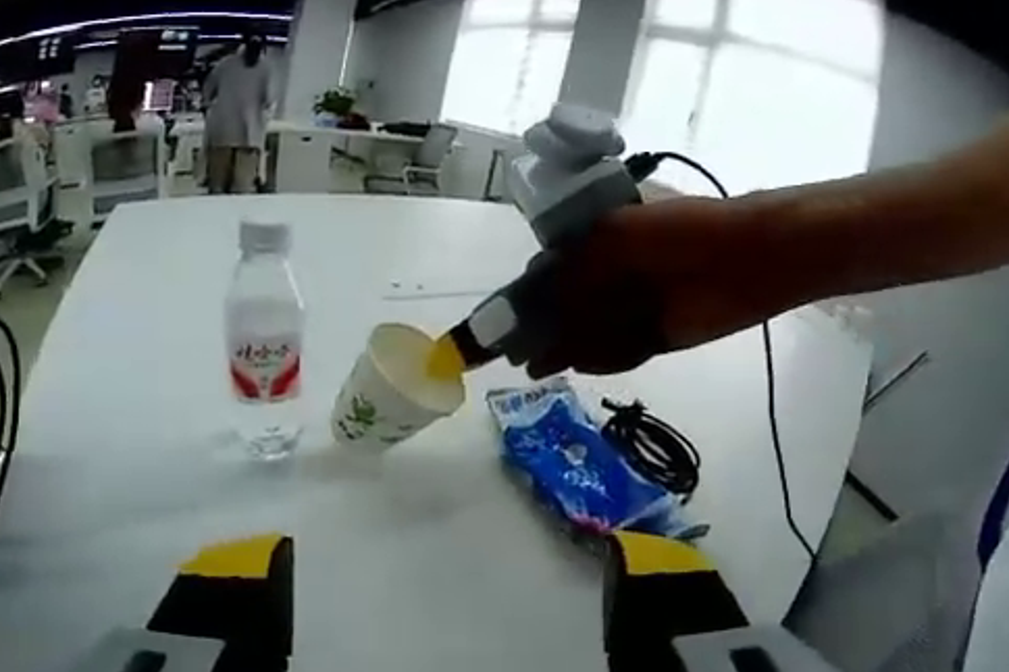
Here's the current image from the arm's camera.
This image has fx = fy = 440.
Before the grasp: does the cup fit within a 10 cm grip aperture?
A) Yes
B) No
A) Yes
Find the distance between the bottle at (265, 311) and the blue snack packet at (562, 454).
A) 24.8 cm
B) 12.4 cm
A) 24.8 cm
Which is closer: the bottle at (265, 311), the blue snack packet?
A) the bottle
B) the blue snack packet
A) the bottle
